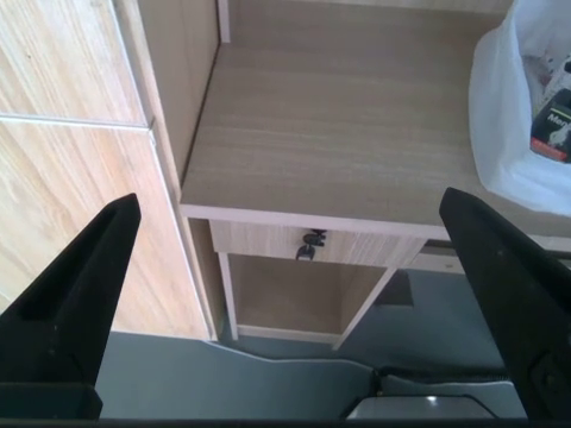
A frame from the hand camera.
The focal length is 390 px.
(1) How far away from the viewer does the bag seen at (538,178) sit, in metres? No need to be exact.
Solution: 0.43 m
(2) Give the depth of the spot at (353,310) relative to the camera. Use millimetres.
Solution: 831 mm
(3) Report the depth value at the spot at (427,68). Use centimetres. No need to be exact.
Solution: 63 cm
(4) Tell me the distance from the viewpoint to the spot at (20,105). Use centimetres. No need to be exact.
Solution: 34 cm
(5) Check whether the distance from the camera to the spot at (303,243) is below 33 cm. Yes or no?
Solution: no
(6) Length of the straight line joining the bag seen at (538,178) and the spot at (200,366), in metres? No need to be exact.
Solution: 0.86 m
